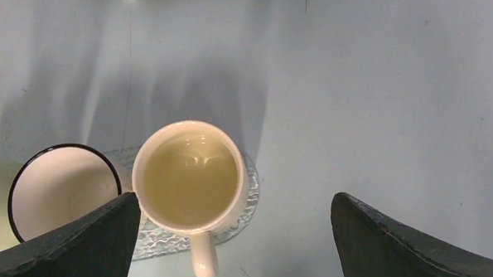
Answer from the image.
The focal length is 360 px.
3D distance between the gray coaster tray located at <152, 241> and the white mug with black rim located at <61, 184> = 4 in
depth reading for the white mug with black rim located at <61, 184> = 12 in
